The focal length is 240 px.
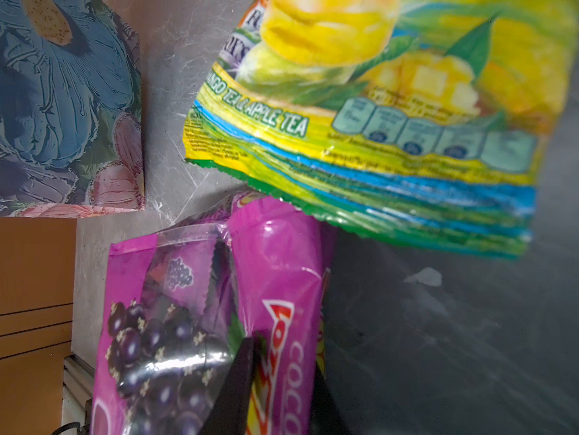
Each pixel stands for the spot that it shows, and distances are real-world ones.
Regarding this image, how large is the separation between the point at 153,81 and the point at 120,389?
0.302 meters

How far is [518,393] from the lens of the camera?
8.7 cm

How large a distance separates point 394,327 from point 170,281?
106mm

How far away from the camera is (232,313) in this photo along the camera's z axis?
0.098 meters

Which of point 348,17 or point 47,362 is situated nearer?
point 348,17

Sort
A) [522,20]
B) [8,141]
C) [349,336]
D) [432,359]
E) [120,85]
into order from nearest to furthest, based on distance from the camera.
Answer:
[522,20]
[432,359]
[349,336]
[8,141]
[120,85]

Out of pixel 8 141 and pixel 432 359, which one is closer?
pixel 432 359

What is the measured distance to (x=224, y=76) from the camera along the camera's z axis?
9.7 centimetres

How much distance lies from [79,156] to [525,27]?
0.282 m

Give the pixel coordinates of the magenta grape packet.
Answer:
(273, 271)

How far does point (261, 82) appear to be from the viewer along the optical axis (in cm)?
8.9

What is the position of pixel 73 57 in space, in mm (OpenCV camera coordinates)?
(-187, -129, 195)

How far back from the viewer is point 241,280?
0.318ft

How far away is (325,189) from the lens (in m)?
0.071

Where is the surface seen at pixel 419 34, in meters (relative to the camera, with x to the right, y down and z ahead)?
(0.039, -0.052, 0.076)

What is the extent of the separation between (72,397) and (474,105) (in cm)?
67.5

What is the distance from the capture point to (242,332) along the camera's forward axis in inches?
3.68

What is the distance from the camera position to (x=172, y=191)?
9.41 inches
